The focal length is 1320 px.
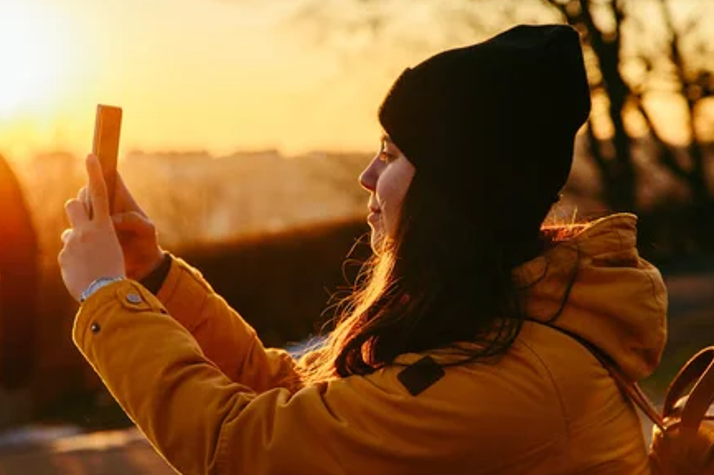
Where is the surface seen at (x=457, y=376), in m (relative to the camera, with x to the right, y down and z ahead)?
(0.14, 0.20, 1.85)

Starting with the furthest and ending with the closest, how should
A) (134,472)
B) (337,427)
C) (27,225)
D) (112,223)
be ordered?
(27,225), (134,472), (112,223), (337,427)

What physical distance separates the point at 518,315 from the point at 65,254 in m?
0.71

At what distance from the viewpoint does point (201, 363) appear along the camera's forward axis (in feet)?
6.23

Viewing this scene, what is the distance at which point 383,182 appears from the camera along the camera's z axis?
204 cm

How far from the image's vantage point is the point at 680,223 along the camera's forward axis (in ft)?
82.2

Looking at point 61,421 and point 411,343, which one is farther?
point 61,421

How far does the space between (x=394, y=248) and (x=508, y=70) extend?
12.6 inches

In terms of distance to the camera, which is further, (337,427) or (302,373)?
(302,373)

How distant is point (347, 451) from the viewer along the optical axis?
1.83 m

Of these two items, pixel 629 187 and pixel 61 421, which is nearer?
pixel 61 421

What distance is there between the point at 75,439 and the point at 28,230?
7.57 ft

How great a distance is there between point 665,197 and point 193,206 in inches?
492

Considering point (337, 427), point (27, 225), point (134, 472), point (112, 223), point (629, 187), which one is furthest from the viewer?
point (629, 187)

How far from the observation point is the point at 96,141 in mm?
2175

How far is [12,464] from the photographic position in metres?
7.20

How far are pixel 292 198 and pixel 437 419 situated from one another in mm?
23719

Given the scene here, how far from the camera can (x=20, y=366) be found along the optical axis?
9866mm

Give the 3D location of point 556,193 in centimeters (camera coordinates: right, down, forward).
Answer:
(31, -7, 204)

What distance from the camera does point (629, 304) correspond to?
1990 mm

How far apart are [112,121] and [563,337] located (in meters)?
0.82

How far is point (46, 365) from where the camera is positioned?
12.0m

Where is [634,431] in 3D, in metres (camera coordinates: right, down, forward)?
(0.44, 0.31, 2.08)
